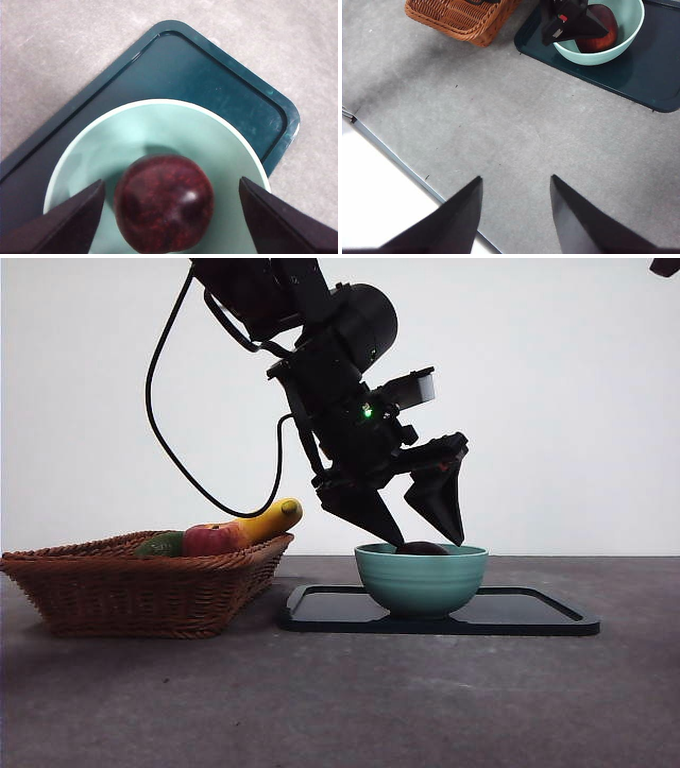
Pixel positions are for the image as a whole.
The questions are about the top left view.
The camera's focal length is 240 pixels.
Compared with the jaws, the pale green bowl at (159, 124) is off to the left.
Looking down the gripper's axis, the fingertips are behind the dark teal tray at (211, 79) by 5 inches.
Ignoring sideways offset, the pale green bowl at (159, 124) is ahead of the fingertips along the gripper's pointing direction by 2 inches.
